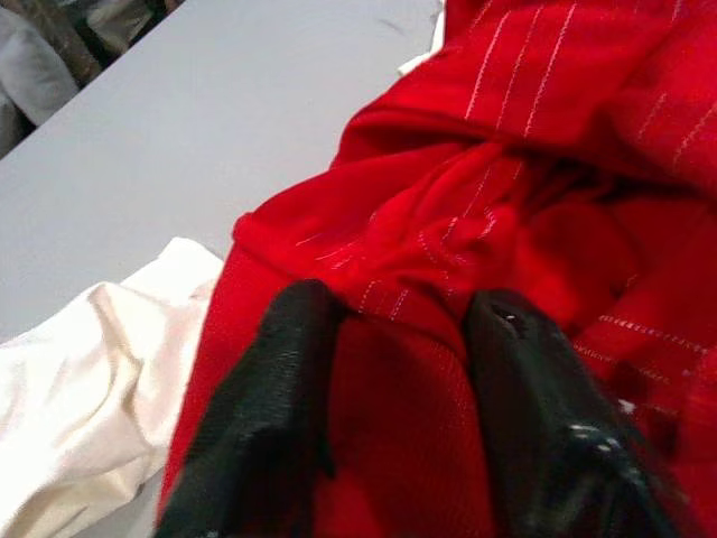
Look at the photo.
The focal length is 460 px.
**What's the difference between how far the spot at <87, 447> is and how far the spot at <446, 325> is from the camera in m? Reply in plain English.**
Just about 0.087 m.

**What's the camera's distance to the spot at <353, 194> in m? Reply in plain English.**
That's 0.121 m.

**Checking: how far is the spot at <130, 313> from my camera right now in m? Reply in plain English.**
0.213 m.

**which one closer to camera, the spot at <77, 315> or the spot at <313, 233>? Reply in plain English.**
The nearer one is the spot at <313, 233>.

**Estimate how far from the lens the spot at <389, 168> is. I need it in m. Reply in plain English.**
Its depth is about 0.118 m.

